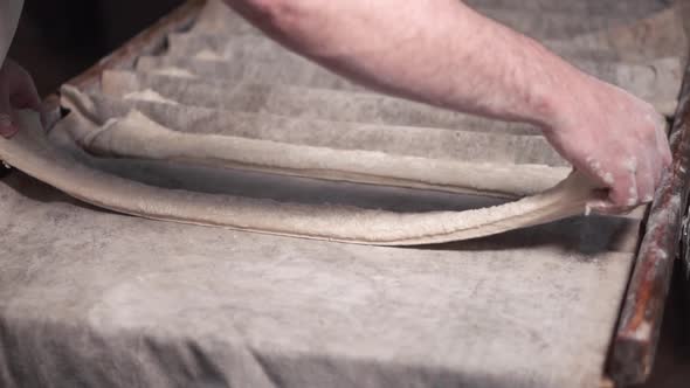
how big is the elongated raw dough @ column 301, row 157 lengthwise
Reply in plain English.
Roughly 1.6 feet.
